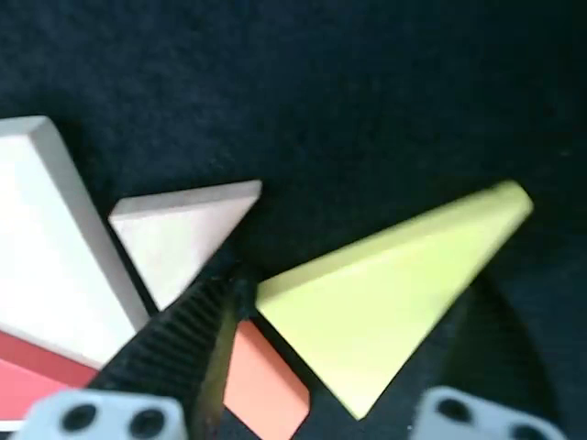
Looking at this photo, what's the depth of the spot at pixel (385, 125)? (Unit: inches) Return JSON.

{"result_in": 3.3}

Compared with the spot at pixel (380, 183), is the spot at pixel (120, 312) farther from the camera? Return JSON.

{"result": true}

Find the distance between the spot at pixel (176, 368) and the camera. (Unit: inches) Return JSON.

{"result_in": 3.4}

What distance separates the spot at pixel (467, 406) from the camera? (Unit: inches) Return JSON.

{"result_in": 2.9}

Estimate the camera's range to the spot at pixel (160, 116). (Unit: inches) Return JSON.

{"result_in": 3.4}

